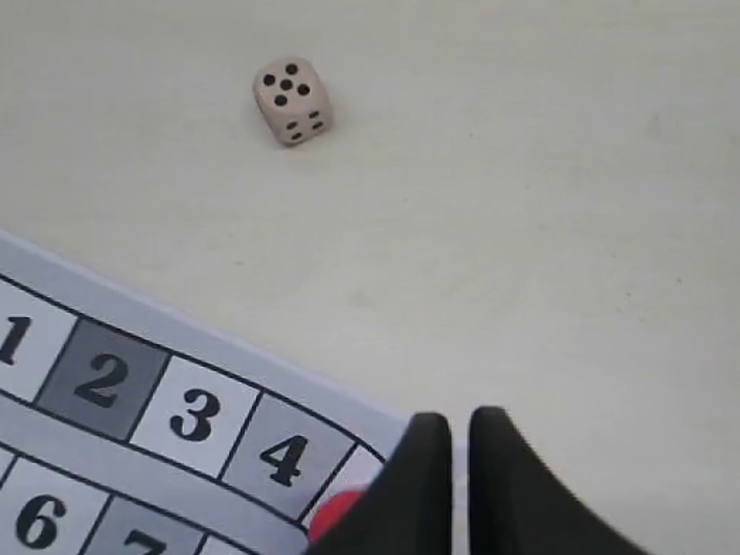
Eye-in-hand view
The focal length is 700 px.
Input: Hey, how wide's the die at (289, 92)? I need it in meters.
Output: 0.031
